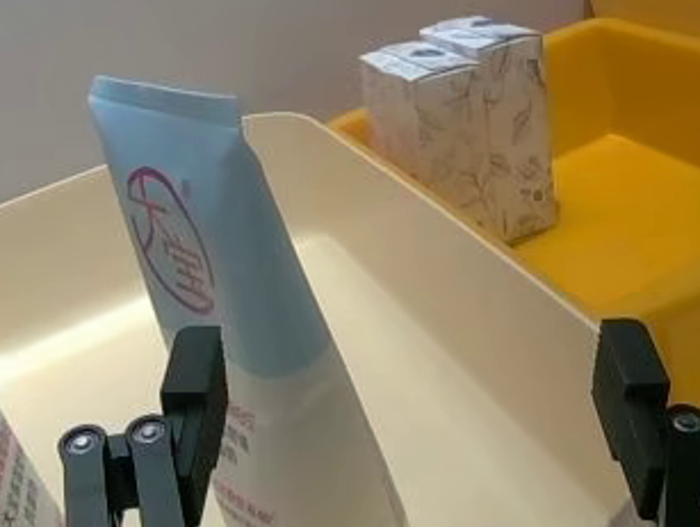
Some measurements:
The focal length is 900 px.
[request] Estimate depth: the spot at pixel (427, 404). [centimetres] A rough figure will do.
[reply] 35 centimetres
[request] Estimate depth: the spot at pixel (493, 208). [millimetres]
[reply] 417 millimetres
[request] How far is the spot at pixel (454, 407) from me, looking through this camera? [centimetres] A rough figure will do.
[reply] 35 centimetres
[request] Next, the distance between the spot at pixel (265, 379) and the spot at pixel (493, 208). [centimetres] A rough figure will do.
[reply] 23 centimetres
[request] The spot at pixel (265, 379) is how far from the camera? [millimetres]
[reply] 205 millimetres
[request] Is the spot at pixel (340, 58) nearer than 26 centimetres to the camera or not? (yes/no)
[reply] no
